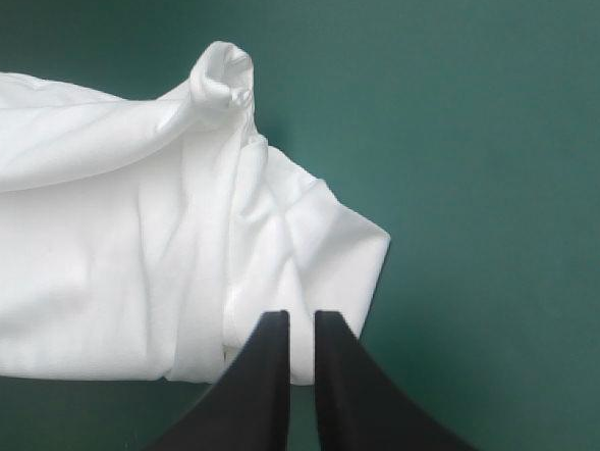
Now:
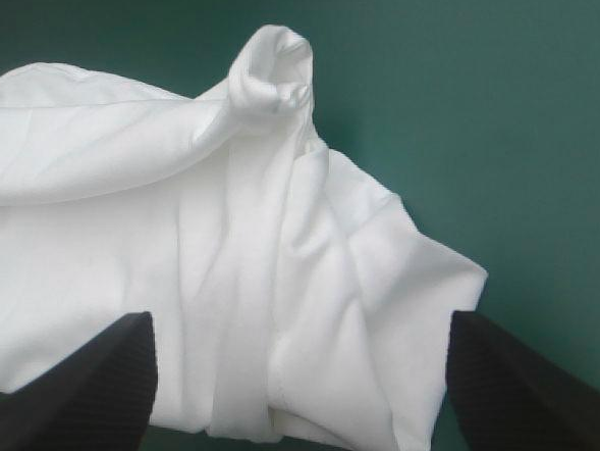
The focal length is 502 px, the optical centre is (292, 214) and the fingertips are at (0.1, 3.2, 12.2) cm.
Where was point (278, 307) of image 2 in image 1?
[230, 264]
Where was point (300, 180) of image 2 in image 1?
[245, 164]
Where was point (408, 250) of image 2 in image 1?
[332, 217]
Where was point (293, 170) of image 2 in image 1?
[240, 157]
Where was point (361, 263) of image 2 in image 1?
[294, 231]
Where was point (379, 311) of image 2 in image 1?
[310, 268]
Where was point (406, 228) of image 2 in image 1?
[330, 200]
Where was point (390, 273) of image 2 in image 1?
[318, 237]
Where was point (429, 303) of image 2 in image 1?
[347, 261]
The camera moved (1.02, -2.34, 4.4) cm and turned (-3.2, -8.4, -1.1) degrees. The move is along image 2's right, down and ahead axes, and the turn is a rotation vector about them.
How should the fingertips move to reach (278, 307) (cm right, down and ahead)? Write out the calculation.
Same point in image 1: (230, 264)
Lens distortion: small
Without the rotation = (230, 264) rotated by (3.2, 8.4, 1.1) degrees = (303, 235)
Parallax in y = 235 - 307 = -72 px
Pixels from centre = 235 - 214 = 21 px
Depth = (focal length × move down - pixels from centre × move ahead) / parallax = (502 × (-2.34) - 21 × 4.4) / (-72) = (-1174.68 - 92.4) / (-72) = -1267.08 / (-72) = 17.6 cm
Right of the camera = (x - centre x) × depth / focal length = (278 - 292) × 17.6 / 502 = -0.5 cm
Down from the camera = (y - centre y) × depth / focal length = (307 - 214) × 17.6 / 502 = 3.3 cm
From the fingertips = (right, down, depth) - fingertips = (-0.5, 3.3, 17.6) - (0.1, 3.2, 12.2) = (-0.6, 0.1, 5.4) cm
Between the fingers? no
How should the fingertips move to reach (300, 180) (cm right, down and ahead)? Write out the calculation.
Same point in image 1: (245, 164)
Lens distortion: small
Without the rotation = (245, 164) rotated by (3.2, 8.4, 1.1) degrees = (320, 135)
Parallax in y = 135 - 180 = -45 px
Pixels from centre = 135 - 214 = -79 px
Depth = (focal length × move down - pixels from centre × move ahead) / parallax = (502 × (-2.34) - (-79) × 4.4) / (-45) = (-1174.68 - (-347.6)) / (-45) = -827.08 / (-45) = 18.4 cm
Right of the camera = (x - centre x) × depth / focal length = (300 - 292) × 18.4 / 502 = 0.3 cm
Down from the camera = (y - centre y) × depth / focal length = (180 - 214) × 18.4 / 502 = -1.2 cm
From the fingertips = (right, down, depth) - fingertips = (0.3, -1.2, 18.4) - (0.1, 3.2, 12.2) = (0.2, -4.4, 6.2) cm
Between the fingers? no
